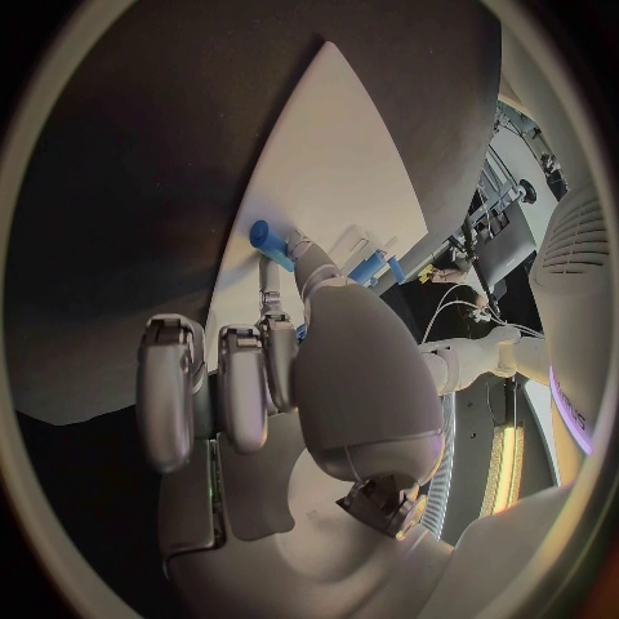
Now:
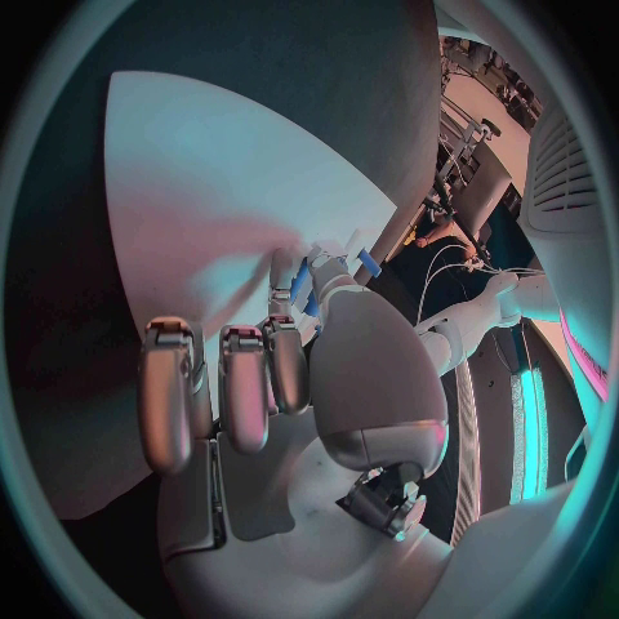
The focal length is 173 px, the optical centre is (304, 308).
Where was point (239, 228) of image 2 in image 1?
[335, 192]
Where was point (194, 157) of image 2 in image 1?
[339, 129]
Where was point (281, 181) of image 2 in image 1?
[370, 174]
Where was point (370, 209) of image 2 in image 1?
[409, 224]
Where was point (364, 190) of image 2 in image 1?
[411, 206]
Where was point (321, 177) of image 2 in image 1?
[391, 183]
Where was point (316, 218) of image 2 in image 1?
[376, 212]
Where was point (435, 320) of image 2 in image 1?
[438, 345]
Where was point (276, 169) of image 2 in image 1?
[371, 164]
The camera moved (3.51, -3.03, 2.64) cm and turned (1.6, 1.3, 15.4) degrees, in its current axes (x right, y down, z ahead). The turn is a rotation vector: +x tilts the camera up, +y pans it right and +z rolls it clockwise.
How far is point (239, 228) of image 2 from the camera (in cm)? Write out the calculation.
Same point in image 1: (335, 192)
Lens distortion: too large to triangulate
Depth by eye ≈ 8.3 cm
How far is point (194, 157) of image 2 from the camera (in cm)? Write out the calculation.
Same point in image 1: (339, 129)
Lens distortion: too large to triangulate
Depth by eye ≈ 4.5 cm
